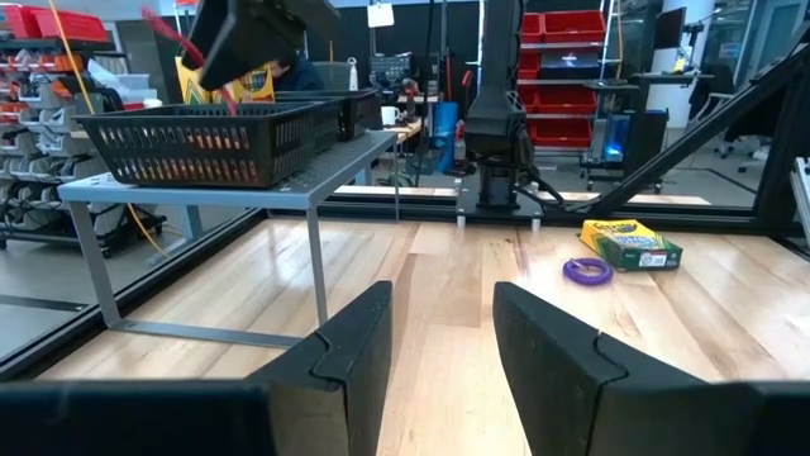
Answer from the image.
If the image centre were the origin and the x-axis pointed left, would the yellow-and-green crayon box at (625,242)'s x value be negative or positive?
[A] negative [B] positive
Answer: A
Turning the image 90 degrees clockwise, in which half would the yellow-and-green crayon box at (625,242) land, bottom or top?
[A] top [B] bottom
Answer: B
